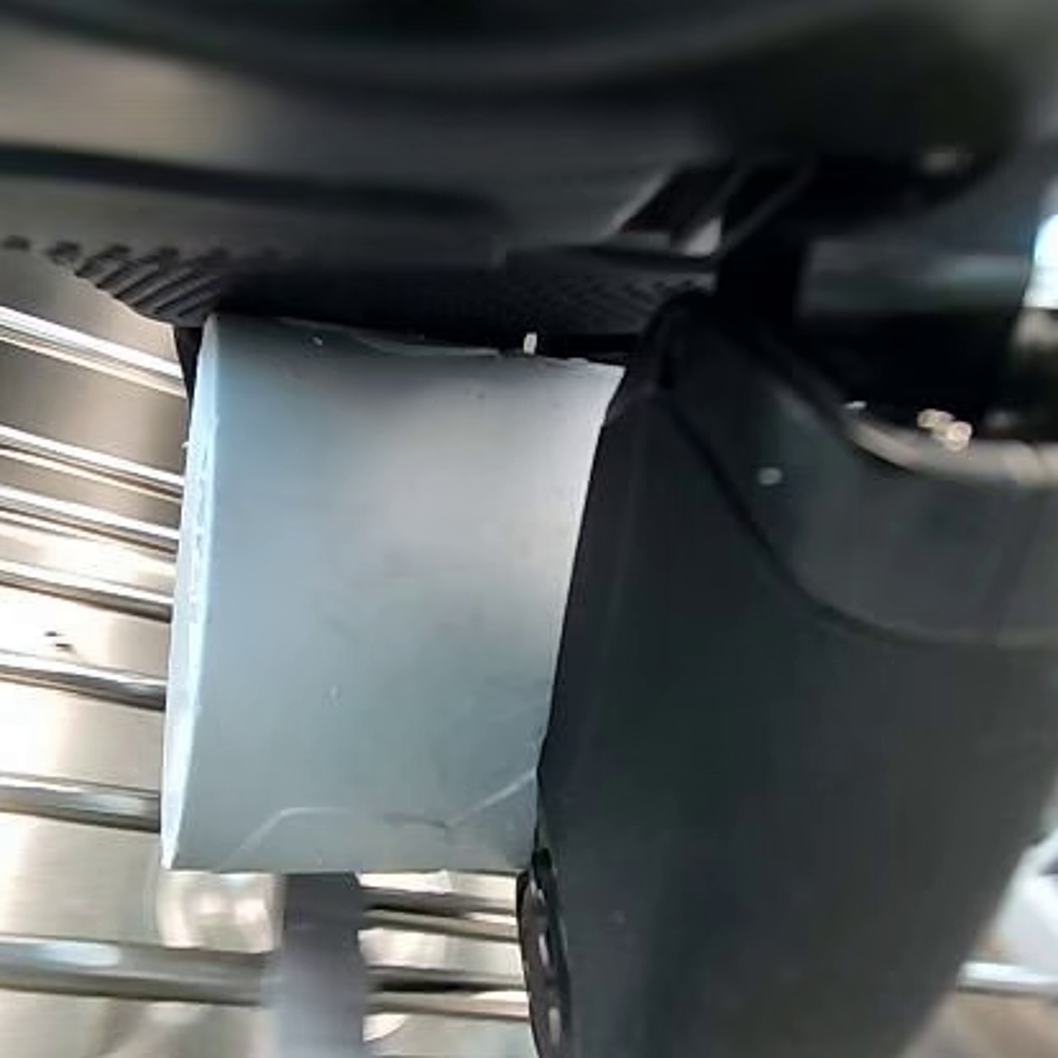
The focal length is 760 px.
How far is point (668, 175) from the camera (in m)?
0.04
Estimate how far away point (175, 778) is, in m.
0.09
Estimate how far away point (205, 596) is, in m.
0.07
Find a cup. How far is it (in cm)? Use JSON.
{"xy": [369, 599], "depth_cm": 7.5}
